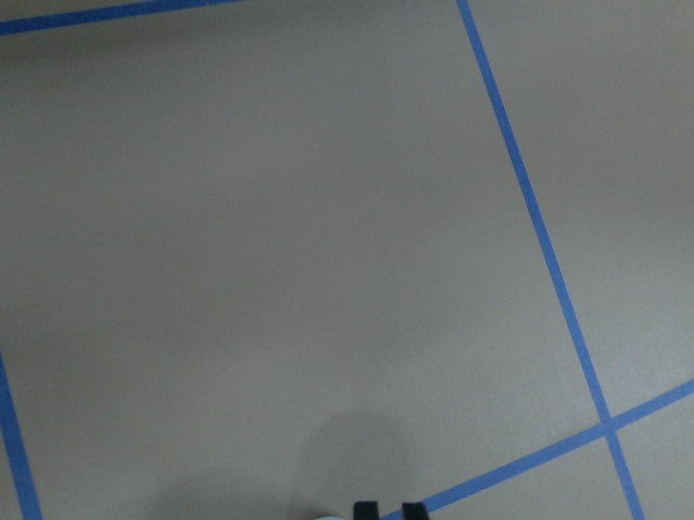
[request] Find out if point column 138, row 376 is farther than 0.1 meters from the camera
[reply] Yep.
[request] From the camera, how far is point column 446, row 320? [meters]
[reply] The z-distance from the camera to point column 446, row 320 is 0.379 meters.
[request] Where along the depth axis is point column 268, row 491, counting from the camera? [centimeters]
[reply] The depth of point column 268, row 491 is 33.3 centimeters.
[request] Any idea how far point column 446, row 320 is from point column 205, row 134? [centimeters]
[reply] As the crow flies, point column 446, row 320 to point column 205, row 134 is 22.3 centimeters.
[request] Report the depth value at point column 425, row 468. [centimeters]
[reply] In camera coordinates, point column 425, row 468 has a depth of 35.9 centimeters.
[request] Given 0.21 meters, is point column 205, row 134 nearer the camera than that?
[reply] Nope.
